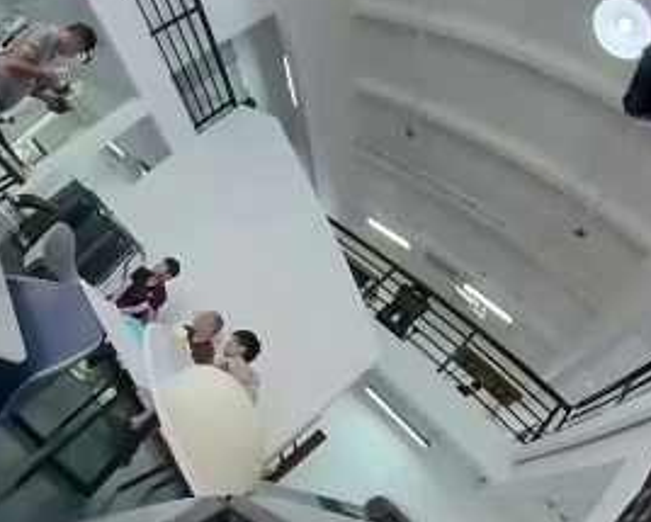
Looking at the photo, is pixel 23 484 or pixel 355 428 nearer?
pixel 23 484

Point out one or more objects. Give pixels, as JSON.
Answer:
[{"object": "plate", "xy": [210, 426]}]

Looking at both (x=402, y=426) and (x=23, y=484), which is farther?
(x=402, y=426)

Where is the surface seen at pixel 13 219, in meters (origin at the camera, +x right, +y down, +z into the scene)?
(-3.139, -0.548, 2.918)

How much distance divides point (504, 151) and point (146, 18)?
4917 millimetres

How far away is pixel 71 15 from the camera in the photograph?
349.5 cm

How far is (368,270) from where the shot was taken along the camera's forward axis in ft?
18.25

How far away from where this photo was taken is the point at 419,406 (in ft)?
14.01

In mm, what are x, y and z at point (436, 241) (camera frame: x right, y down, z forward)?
(2068, -378, 7117)

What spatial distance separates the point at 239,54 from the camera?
518.6 cm

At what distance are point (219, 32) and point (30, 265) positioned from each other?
449.0cm

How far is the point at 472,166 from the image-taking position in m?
5.74

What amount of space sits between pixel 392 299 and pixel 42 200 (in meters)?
4.46

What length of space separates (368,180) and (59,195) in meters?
5.59

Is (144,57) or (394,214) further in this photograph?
(394,214)

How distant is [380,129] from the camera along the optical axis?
21.647ft

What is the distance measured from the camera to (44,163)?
348.0 cm

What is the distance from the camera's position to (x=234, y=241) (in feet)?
11.84
